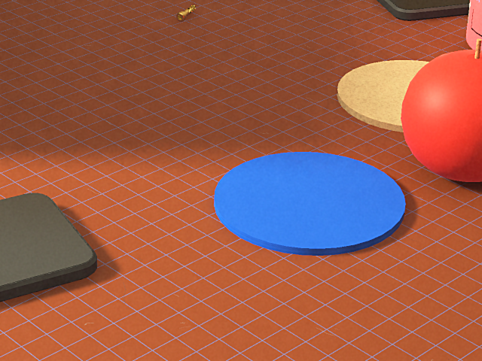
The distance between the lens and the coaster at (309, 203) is 644 mm.
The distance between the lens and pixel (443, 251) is 614 mm.
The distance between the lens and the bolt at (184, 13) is 857 mm.
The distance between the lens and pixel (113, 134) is 714 mm.
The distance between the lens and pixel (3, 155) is 691 mm.
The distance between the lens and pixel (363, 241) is 614 mm.
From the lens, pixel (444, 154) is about 644 mm away.
